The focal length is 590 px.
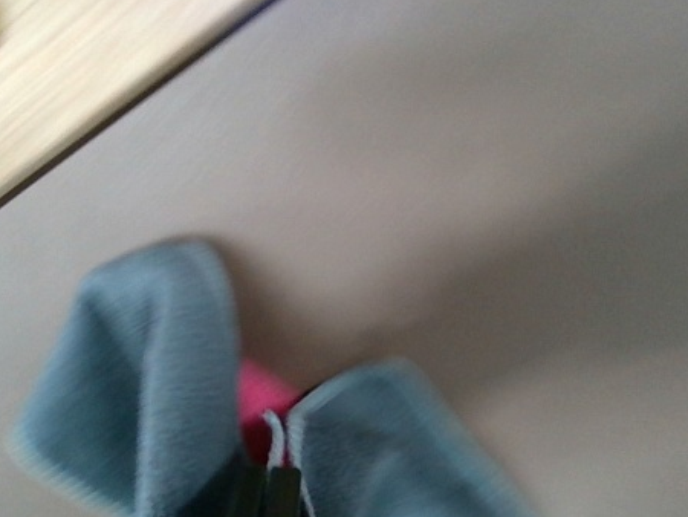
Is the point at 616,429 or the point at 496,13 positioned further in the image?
the point at 616,429

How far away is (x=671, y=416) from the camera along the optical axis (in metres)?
0.218

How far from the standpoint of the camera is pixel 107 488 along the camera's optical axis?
0.649ft

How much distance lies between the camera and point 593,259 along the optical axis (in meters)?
0.202

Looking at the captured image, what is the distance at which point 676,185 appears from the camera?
19.3cm

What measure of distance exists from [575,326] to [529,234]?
1.50 inches

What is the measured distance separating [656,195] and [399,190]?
0.081 meters

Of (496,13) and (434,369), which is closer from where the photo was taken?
(496,13)

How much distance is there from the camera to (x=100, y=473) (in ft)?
0.653

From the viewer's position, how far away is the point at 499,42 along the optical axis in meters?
0.184

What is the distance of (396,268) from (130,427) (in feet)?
0.366

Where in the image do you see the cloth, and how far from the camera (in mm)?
[170, 392], 164 mm

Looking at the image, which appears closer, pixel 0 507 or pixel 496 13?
pixel 496 13

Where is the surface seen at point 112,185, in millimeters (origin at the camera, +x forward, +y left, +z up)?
(205, 82, 25)

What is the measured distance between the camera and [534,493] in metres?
0.232

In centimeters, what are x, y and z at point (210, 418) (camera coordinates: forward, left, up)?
(16.1, 3.7, -4.5)

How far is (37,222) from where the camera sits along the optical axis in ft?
0.691

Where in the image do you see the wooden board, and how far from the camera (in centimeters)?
(17, 87), 18.4 centimeters

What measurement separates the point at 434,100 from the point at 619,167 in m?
0.062
